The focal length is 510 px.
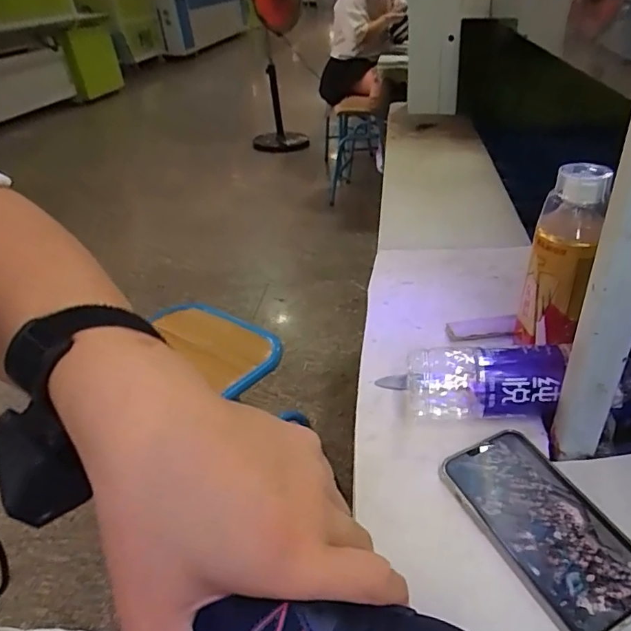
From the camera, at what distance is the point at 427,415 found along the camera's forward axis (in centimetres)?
44.6

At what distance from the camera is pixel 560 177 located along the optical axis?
1.356 ft

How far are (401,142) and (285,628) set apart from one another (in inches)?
49.04

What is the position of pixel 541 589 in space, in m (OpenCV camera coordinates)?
(0.147, 0.179, 0.299)

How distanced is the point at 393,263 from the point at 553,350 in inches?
13.11

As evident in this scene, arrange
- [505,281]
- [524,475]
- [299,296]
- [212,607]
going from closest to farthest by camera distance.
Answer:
[212,607]
[524,475]
[505,281]
[299,296]

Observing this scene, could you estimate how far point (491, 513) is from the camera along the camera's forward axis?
34.9cm

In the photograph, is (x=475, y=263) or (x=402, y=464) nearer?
(x=402, y=464)

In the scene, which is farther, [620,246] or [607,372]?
[607,372]

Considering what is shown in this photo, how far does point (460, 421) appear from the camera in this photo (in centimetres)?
43.2

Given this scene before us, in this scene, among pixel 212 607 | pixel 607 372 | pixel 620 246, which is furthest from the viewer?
pixel 607 372

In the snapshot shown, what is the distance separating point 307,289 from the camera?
85.41 inches

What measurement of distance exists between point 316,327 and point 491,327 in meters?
1.412

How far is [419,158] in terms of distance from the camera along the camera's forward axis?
1.216 metres

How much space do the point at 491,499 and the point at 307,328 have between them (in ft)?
5.239

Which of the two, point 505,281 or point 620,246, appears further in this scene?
point 505,281

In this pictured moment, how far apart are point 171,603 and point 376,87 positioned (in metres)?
2.744

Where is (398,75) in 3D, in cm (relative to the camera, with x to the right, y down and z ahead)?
(40.3, -109.0, 241.0)

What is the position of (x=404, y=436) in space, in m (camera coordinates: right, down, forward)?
(0.079, 0.106, 0.429)

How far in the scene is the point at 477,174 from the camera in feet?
3.575

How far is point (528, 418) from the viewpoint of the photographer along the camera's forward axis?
417mm

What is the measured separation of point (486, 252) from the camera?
28.14 inches

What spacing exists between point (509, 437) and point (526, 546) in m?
0.099
